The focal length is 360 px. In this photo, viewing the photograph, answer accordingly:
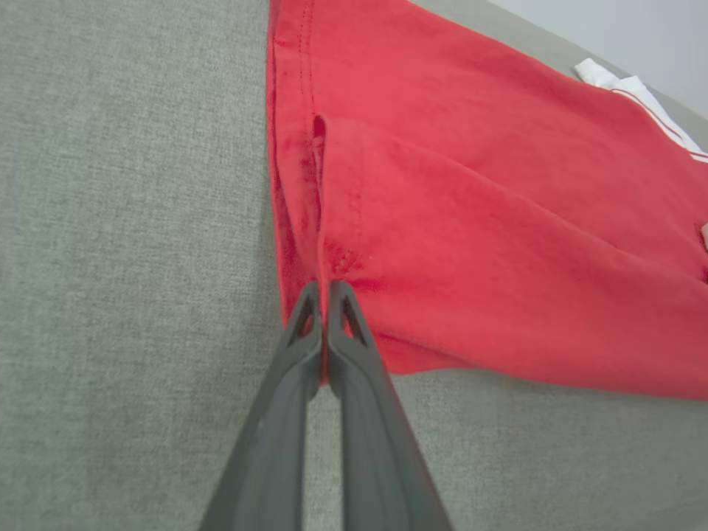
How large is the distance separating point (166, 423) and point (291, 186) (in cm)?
8.9

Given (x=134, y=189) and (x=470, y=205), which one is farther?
(x=470, y=205)

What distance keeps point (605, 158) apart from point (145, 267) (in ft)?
0.903

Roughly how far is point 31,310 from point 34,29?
112 mm

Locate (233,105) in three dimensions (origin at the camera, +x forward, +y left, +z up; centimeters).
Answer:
(14.1, 5.0, 6.6)

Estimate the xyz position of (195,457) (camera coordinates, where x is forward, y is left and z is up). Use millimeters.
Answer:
(100, 46, -56)

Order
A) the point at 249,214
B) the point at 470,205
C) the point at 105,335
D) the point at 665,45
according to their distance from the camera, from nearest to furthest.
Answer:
the point at 105,335, the point at 249,214, the point at 470,205, the point at 665,45

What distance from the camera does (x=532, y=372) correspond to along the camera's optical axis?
16.2cm

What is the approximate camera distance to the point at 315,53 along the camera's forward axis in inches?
6.74

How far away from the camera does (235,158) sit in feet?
0.435

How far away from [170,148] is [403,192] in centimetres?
9.4

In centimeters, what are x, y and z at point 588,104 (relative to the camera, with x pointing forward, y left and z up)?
(25.7, -16.2, 11.2)

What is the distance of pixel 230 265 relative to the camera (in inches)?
4.71

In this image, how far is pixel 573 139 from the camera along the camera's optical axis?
0.236 meters

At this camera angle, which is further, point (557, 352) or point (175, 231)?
point (557, 352)

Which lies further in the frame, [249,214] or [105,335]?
[249,214]

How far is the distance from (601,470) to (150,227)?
220mm

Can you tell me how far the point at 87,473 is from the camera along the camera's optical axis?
8.8 cm

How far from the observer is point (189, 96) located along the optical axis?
134mm

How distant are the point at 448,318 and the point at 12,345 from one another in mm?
144

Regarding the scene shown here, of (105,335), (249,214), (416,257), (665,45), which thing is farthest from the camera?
(665,45)

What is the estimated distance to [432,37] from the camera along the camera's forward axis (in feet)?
0.688

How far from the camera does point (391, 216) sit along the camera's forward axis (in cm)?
14.8
